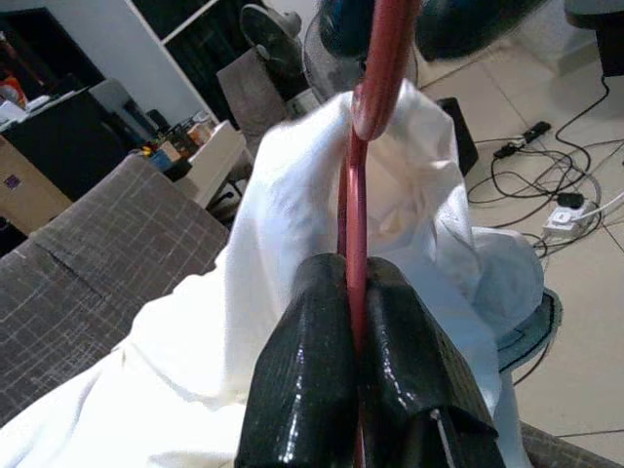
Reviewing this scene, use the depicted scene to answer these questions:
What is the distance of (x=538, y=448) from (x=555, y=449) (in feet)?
0.053

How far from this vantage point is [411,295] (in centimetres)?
7.2

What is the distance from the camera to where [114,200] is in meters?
0.560

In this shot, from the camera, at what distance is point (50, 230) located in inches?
20.90

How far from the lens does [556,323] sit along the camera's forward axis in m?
0.229

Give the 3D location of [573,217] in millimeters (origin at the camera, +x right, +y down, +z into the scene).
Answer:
(781, -49, 1167)

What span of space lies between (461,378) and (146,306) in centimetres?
30.9

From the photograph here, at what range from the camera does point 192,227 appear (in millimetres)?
585

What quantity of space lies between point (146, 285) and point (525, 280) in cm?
48.3

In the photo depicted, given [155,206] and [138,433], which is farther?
[155,206]

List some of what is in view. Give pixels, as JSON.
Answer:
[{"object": "thin red hanger", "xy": [365, 145]}]

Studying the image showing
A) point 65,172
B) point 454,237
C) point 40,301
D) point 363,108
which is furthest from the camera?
point 65,172

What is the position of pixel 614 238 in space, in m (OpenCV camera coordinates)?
(0.829, 0.011, 1.070)

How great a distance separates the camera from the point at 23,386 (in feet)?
1.547

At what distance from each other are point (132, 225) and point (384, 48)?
564 millimetres

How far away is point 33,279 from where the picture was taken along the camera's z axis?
506mm

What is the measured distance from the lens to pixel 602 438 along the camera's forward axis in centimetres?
77.5

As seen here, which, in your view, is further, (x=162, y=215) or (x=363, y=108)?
(x=162, y=215)
